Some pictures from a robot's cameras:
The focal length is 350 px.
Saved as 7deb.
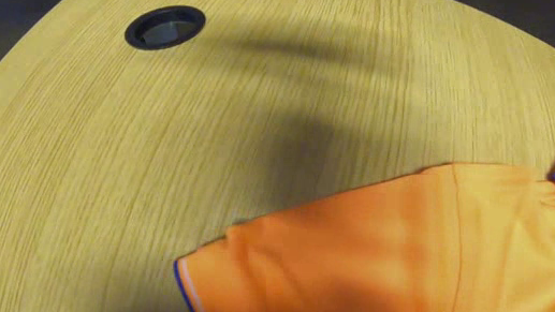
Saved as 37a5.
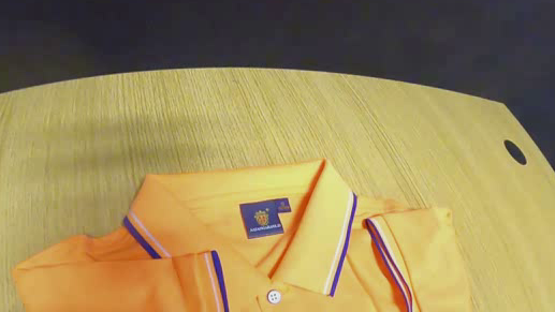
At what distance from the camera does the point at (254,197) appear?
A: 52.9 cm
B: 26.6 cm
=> B: 26.6 cm
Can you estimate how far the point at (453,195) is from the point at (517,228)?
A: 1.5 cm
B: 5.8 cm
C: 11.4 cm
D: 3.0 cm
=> C: 11.4 cm
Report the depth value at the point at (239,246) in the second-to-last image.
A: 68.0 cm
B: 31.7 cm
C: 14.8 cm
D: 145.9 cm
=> C: 14.8 cm
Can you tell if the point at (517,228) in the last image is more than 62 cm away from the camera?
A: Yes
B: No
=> B: No
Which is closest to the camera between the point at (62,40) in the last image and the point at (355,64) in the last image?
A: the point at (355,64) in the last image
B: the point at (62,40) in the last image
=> B: the point at (62,40) in the last image
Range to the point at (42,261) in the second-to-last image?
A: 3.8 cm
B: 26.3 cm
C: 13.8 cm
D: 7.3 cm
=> C: 13.8 cm
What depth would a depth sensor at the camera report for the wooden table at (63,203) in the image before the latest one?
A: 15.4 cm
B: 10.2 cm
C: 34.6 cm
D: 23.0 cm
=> A: 15.4 cm
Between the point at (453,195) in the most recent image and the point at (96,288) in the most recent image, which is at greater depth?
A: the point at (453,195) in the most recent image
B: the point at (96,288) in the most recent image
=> A: the point at (453,195) in the most recent image
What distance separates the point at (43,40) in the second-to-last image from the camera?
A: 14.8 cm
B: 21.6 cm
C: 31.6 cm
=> B: 21.6 cm
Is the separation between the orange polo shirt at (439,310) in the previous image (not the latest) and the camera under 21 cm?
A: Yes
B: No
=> A: Yes
